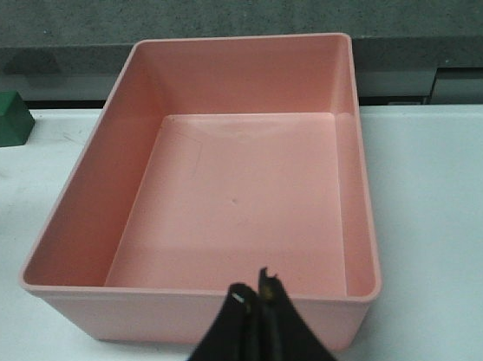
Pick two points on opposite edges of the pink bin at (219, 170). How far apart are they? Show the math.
Actual size ≈ 23.5 cm
Opposite edges: (63, 191), (368, 191)
Apparent size = 368 - 63 = 305 px
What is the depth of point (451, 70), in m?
0.500
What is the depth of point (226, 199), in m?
0.449
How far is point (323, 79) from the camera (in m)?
0.494
